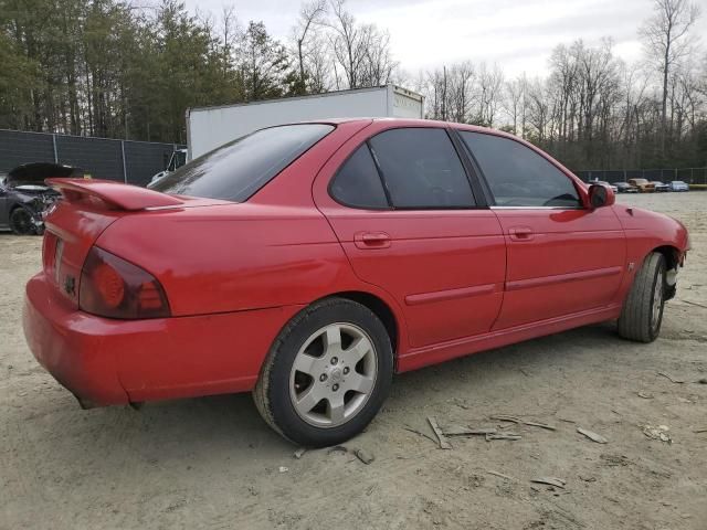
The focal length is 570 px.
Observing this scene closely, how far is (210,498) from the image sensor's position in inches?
86.4

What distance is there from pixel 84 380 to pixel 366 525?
112cm

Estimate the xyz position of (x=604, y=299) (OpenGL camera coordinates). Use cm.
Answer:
(168, -23, -383)

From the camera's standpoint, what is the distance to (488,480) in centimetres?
231

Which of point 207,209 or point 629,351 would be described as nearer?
point 207,209

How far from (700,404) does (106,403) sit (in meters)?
2.94

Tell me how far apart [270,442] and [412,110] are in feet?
36.1

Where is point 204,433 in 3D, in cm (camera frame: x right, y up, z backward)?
(-71, -80, -273)

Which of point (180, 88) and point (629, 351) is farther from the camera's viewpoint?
point (180, 88)

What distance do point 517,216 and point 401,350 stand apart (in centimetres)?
106

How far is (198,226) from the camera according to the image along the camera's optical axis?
213cm

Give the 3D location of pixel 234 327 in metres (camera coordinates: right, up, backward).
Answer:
(-0.45, -0.24, -2.19)

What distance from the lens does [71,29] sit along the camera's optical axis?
29.2m

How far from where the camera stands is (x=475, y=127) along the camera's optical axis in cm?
346

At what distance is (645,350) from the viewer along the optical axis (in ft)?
13.1

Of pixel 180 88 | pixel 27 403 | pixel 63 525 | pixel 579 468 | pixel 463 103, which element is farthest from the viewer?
pixel 463 103

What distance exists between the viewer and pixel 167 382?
2.11m

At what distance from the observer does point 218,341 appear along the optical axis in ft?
7.11

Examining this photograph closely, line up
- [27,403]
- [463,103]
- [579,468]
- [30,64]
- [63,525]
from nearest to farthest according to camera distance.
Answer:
1. [63,525]
2. [579,468]
3. [27,403]
4. [30,64]
5. [463,103]

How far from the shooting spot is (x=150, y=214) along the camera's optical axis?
2115mm

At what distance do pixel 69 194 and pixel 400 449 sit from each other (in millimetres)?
1835

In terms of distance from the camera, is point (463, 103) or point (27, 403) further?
point (463, 103)

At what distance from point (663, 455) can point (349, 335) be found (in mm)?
1479
